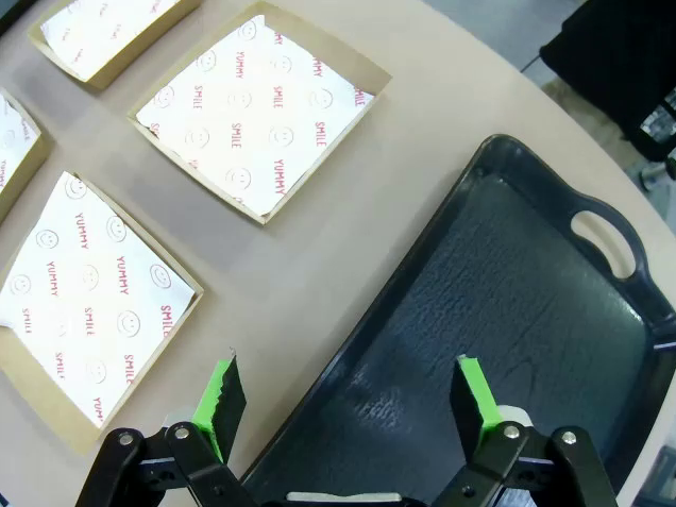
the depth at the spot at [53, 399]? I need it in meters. 0.213
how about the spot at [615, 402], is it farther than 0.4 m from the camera nope
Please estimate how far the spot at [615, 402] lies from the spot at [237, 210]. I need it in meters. 0.356
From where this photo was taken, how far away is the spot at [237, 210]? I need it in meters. 0.258
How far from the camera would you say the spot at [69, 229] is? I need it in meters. 0.220
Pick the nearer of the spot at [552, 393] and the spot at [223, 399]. spot at [223, 399]
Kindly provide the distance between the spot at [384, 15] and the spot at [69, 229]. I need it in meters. 0.315
